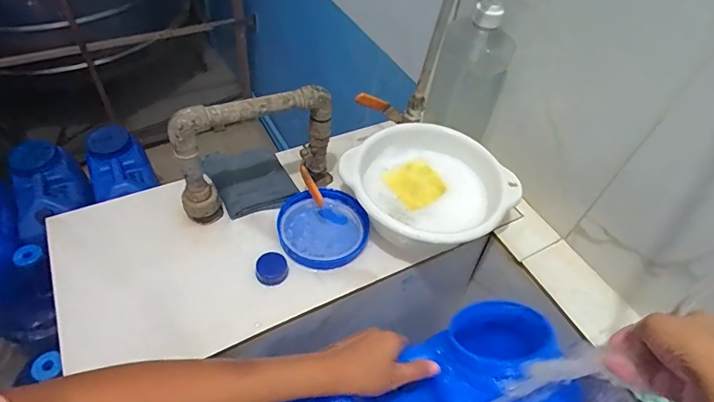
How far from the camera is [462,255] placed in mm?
643

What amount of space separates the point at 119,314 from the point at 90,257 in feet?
0.304

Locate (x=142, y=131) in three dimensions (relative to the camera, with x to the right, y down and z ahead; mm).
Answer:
(-888, -286, 1764)

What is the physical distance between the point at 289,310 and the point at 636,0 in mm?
520

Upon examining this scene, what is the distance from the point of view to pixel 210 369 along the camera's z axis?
14.28 inches

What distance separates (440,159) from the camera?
0.632m

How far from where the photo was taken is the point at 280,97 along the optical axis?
0.500 metres

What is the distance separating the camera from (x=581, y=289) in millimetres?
570

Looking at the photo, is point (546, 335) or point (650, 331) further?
point (546, 335)

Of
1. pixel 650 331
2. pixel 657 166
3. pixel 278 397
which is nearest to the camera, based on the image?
pixel 650 331

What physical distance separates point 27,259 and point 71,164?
41.4 centimetres

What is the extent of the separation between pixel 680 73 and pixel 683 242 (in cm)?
18.0

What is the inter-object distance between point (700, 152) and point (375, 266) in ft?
1.228

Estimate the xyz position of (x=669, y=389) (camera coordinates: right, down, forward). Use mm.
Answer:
(232, 140, 317)

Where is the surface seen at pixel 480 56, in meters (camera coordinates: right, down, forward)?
(0.171, -0.200, 0.588)

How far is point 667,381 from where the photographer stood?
319mm

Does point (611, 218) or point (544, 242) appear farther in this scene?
point (544, 242)

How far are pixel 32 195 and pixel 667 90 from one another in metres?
1.432

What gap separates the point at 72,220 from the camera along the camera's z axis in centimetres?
56.9

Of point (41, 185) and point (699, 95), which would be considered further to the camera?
point (41, 185)

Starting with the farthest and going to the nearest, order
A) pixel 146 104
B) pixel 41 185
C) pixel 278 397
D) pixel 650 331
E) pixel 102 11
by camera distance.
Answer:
pixel 146 104
pixel 102 11
pixel 41 185
pixel 278 397
pixel 650 331

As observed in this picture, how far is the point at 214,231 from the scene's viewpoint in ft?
1.869

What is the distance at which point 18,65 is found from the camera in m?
1.373
